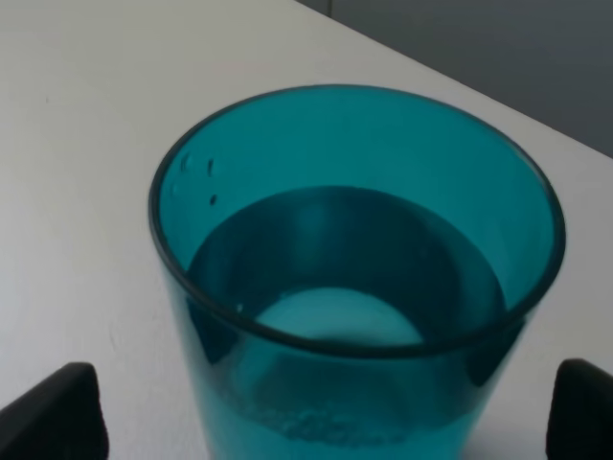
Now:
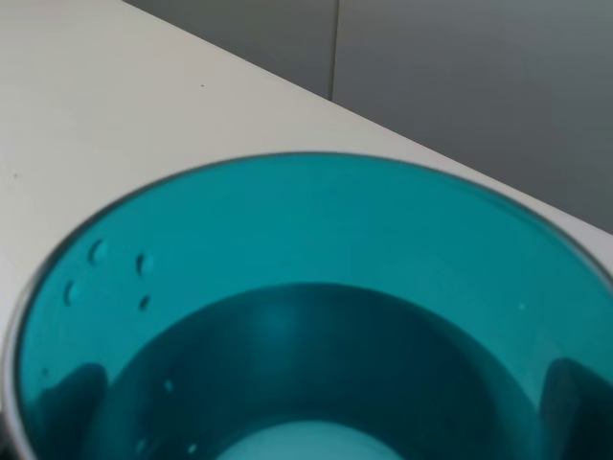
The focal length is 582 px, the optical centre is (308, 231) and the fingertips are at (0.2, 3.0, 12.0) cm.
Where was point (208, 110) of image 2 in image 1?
[216, 33]
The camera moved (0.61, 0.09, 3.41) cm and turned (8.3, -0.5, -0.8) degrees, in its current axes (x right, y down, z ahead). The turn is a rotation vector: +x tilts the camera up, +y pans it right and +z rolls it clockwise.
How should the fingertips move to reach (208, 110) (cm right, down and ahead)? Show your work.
Match in image 1: (216, 33)
Lens distortion: small
With the camera's turn undone = (216, 33) rotated by (-8.3, 0.5, 0.8) degrees = (227, 122)
Disparity in x = 227 - 208 = 19 px
Pixels from centre = 227 - 308 = -81 px
Depth = (focal length * move right - pixels from centre * move ahead) / disparity = (582 * 0.61 - (-81) * 3.41) / 19 = (355.02 - (-276.21)) / 19 = 631.23 / 19 = 33.2 cm
Right of the camera = (x - centre x) * depth / focal length = (208 - 308) * 33.2 / 582 = -5.7 cm
Down from the camera = (y - centre y) * depth / focal length = (110 - 231) * 33.2 / 582 = -6.9 cm
From the fingertips = (right, down, depth) - fingertips = (-5.7, -6.9, 33.2) - (0.2, 3.0, 12.0) = (-5.9, -9.9, 21.2) cm
Between the fingers? no
